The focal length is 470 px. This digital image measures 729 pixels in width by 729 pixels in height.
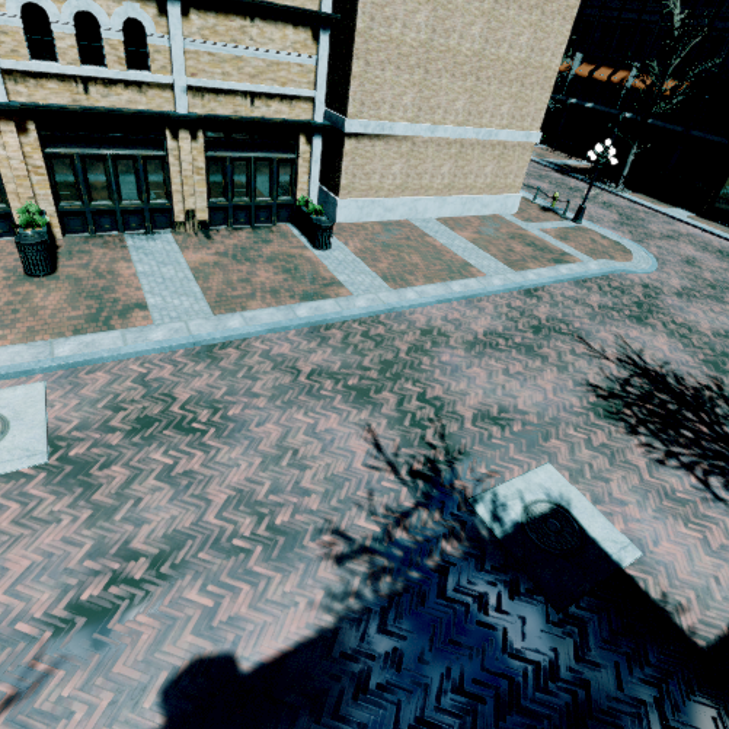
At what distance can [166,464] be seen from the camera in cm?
777

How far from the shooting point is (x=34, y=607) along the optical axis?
592 cm

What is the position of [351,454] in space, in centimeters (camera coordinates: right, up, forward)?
(-21, -159, 841)

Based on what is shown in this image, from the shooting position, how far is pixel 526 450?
903cm

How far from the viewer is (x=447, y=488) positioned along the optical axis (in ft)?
26.5

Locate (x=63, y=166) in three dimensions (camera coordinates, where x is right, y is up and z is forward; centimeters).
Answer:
(-790, 523, 1244)

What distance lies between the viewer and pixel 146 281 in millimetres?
11901

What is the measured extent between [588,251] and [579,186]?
482 inches

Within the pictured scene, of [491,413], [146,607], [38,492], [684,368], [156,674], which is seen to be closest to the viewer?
[156,674]

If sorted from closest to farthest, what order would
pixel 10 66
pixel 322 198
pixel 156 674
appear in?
1. pixel 156 674
2. pixel 10 66
3. pixel 322 198

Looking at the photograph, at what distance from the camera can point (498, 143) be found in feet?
60.3

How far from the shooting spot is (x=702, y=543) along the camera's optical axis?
779 centimetres

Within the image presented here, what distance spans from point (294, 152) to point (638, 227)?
17732mm

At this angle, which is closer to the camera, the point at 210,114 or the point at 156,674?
the point at 156,674

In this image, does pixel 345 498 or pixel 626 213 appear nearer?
pixel 345 498

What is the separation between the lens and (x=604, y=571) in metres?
7.16

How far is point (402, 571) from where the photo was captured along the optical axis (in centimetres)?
680

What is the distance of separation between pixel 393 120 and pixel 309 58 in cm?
358

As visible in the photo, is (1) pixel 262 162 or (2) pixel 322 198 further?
(2) pixel 322 198

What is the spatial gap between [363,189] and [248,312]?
25.9 ft

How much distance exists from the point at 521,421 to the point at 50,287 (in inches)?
439

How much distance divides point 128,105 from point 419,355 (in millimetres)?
9888

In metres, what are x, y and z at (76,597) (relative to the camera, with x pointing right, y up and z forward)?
(-3.53, -2.86, 6.07)
